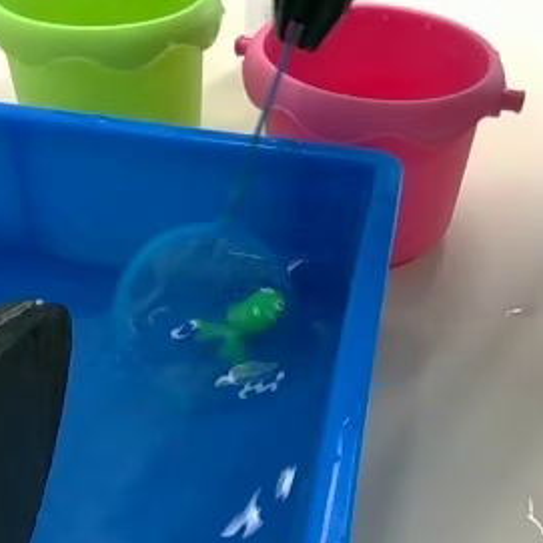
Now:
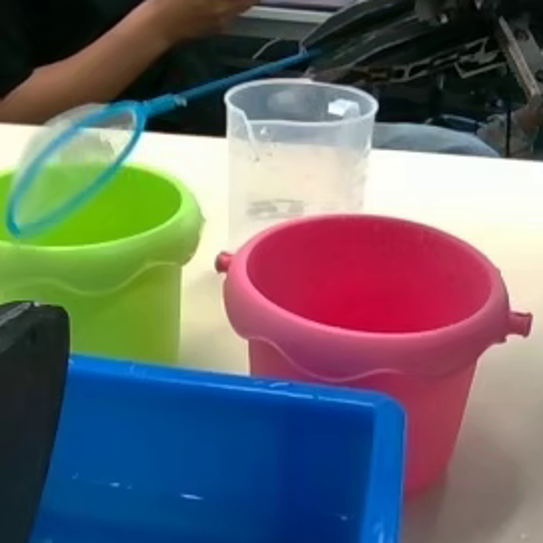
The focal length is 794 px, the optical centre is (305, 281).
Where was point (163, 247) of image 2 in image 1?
[185, 31]
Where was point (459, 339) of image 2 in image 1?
[457, 107]
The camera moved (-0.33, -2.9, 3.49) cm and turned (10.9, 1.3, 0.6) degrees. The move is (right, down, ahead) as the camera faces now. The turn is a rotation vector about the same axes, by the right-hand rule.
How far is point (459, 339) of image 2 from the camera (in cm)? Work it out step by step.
Same point in image 1: (457, 107)
Lens distortion: small
Corrected for the turn = (457, 107) rotated by (-10.9, -1.3, -0.6) degrees = (434, 260)
Shift in y = 260 - 339 = -79 px
Pixels from centre = 260 - 281 = -21 px
Depth = (focal length * move down - pixels from centre * move ahead) / shift = (794 * (-2.9) - (-21) * 3.49) / (-79) = (-2302.6 - (-73.29)) / (-79) = -2229.31 / (-79) = 28.2 cm
